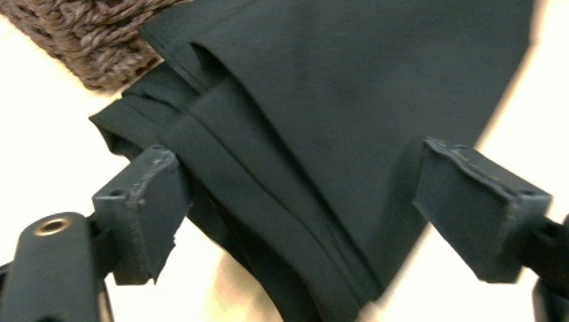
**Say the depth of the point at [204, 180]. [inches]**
3.9 inches.

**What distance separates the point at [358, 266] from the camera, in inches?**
4.0 inches.

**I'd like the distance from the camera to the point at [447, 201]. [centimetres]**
8.7 centimetres.

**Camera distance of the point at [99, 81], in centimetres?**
14.5 centimetres.

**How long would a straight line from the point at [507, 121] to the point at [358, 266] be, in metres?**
0.132 metres.

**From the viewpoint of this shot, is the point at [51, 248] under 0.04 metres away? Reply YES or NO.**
NO.

